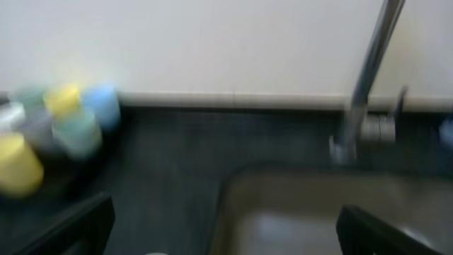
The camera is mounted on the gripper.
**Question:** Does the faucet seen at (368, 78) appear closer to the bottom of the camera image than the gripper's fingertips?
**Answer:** no

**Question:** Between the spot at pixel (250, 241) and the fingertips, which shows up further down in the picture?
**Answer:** the spot at pixel (250, 241)

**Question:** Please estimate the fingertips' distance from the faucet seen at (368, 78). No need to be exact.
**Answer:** 0.35 metres

